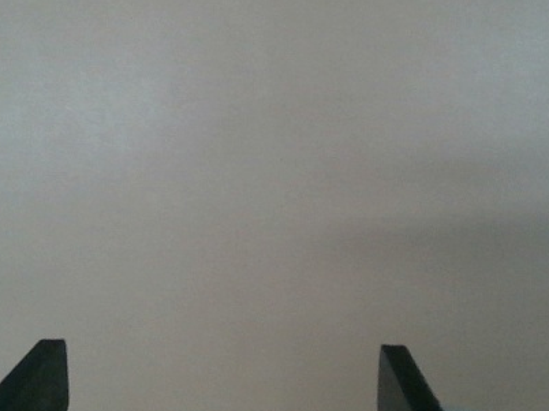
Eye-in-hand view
As far as I can tell, the point at 514,74 is 57.3 centimeters from the camera.
As far as I can tell, the point at 118,37 is 56.0 centimeters from the camera.
The point at 210,212 lies at roughly 58.6 centimeters from the camera.
Relative to the camera, the point at 70,291 sits at a depth of 59.5 centimeters.
The z-distance from the camera to the point at 531,234 is 59.5 centimeters.
The point at 522,314 appears at a camera distance of 60.6 centimeters.
